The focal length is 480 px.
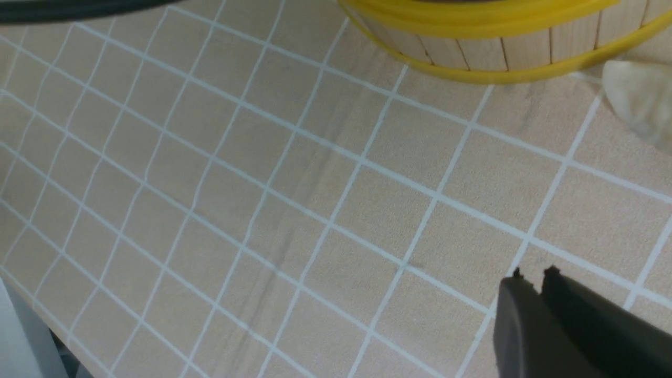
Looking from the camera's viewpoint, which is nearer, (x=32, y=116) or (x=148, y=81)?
(x=148, y=81)

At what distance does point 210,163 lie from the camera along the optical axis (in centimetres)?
31.7

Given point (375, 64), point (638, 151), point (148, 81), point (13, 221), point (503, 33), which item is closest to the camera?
point (503, 33)

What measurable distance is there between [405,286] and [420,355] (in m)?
0.035

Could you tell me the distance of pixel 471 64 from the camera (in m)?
0.228

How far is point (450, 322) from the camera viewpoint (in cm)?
23.8

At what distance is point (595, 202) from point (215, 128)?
0.753 ft

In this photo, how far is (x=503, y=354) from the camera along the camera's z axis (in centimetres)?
9.3

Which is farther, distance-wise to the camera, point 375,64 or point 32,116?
point 32,116

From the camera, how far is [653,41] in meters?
0.216

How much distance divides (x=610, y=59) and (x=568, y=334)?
181 mm

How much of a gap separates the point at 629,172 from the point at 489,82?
3.04 inches

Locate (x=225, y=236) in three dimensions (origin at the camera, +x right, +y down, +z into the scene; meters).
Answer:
(-0.077, 0.025, 0.304)

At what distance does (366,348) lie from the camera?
0.254 meters

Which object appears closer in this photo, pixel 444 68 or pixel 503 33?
pixel 503 33

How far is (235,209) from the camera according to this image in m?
0.303

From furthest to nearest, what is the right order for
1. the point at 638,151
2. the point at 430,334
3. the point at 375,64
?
the point at 375,64 > the point at 430,334 > the point at 638,151

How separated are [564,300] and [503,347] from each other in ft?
0.052

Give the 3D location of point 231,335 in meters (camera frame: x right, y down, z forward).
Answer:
(-0.070, 0.084, 0.293)

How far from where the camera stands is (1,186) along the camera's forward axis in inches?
16.29

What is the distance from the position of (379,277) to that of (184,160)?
0.163 meters

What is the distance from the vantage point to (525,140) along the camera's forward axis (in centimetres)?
23.4

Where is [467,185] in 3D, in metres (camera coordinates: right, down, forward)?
(0.062, -0.006, 0.243)
